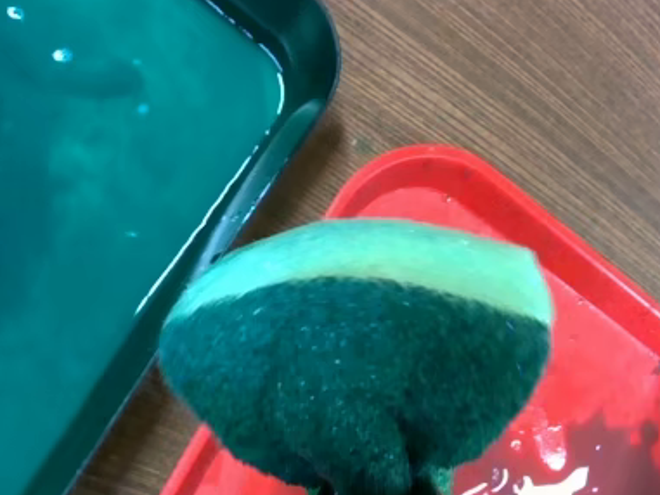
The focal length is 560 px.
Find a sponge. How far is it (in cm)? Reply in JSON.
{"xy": [355, 336], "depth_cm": 7.3}
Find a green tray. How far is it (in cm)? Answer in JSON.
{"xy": [135, 99], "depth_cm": 18.7}
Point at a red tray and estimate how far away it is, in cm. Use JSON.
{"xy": [641, 395], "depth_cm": 28.3}
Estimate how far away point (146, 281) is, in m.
0.191
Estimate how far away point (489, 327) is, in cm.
7.2
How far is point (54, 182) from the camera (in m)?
0.180
